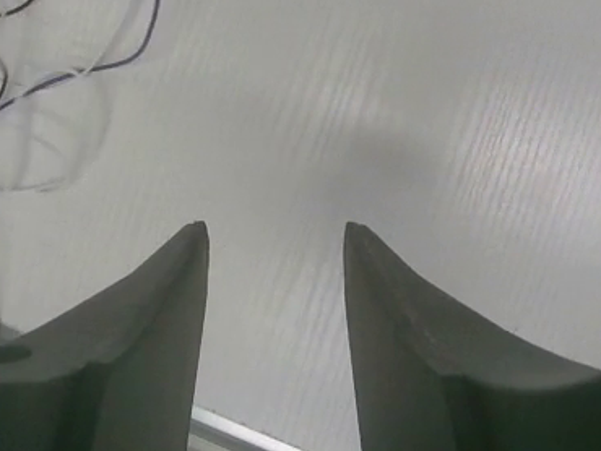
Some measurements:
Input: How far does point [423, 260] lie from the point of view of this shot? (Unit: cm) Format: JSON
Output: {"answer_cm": 27.9}
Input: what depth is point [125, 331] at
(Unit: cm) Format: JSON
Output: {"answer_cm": 8.8}
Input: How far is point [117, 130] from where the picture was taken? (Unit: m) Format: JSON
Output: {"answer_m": 0.289}
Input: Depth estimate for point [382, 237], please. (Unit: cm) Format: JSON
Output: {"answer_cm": 28.0}
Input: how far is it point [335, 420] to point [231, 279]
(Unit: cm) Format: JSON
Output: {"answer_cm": 7.9}
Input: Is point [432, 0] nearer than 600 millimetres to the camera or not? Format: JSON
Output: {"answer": true}
